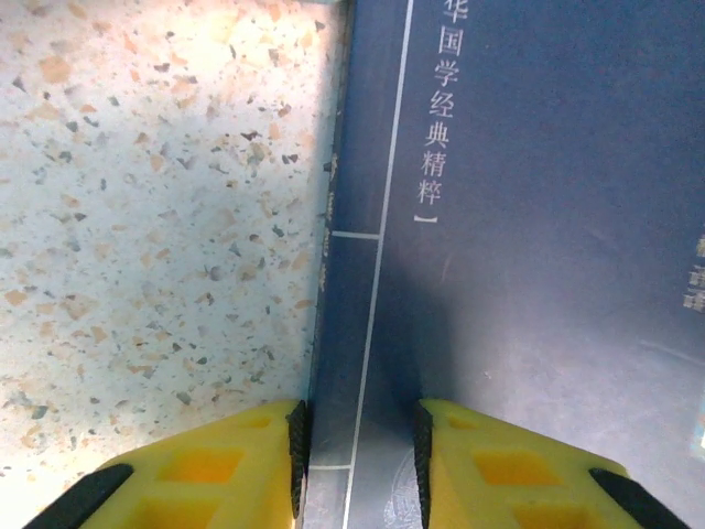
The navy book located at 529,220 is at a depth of 8.5 cm.
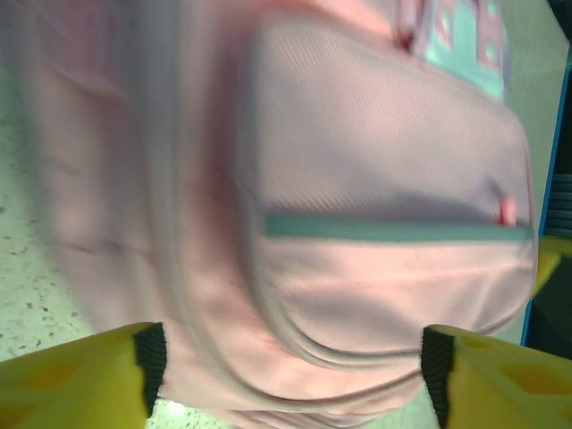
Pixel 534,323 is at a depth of 70.2 cm.
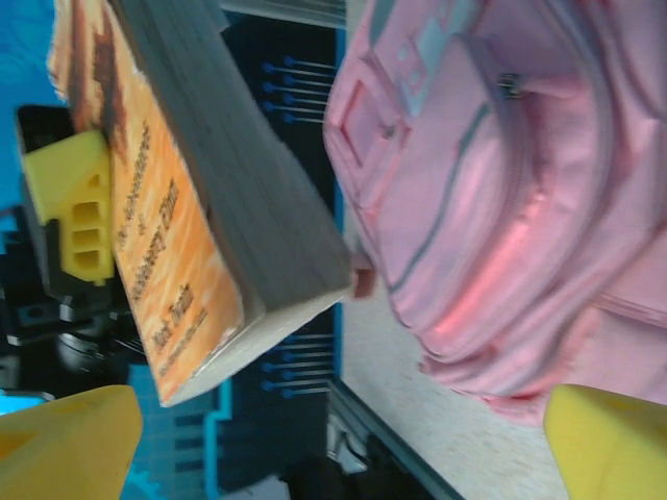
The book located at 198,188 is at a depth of 9.5 cm.
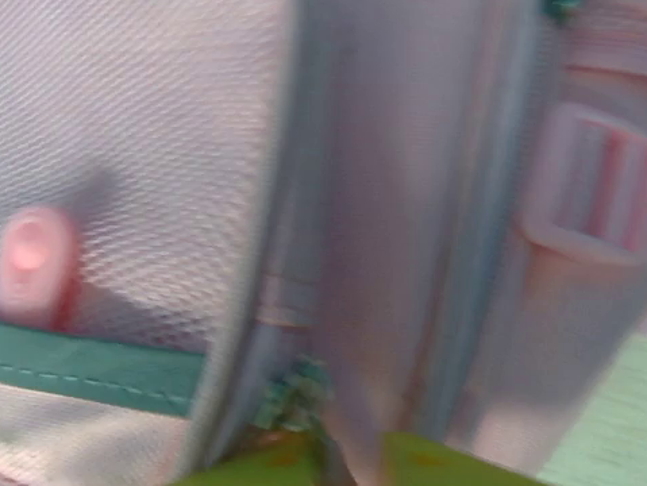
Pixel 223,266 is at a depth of 10.8 cm.
